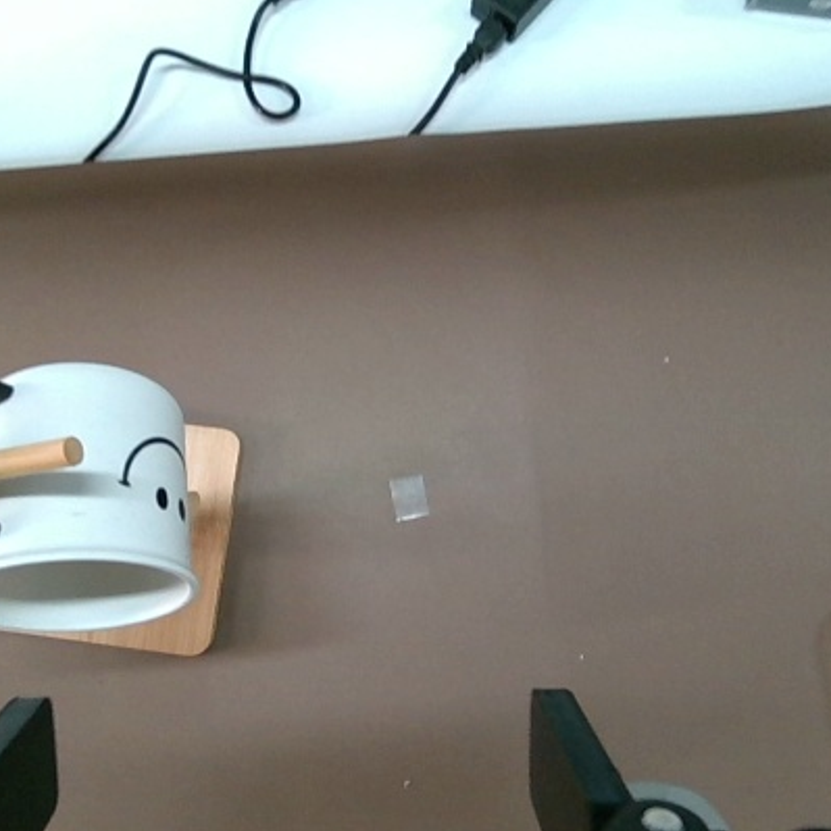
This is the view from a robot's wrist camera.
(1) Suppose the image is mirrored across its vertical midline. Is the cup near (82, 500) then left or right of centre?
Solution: Right.
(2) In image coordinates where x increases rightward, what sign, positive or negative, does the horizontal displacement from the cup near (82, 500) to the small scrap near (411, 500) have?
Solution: Positive.
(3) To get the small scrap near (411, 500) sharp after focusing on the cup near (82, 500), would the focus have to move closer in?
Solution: No.
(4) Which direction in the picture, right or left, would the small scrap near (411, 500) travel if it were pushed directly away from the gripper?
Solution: Right.
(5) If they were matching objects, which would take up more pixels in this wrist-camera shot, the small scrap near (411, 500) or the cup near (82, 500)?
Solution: The cup.
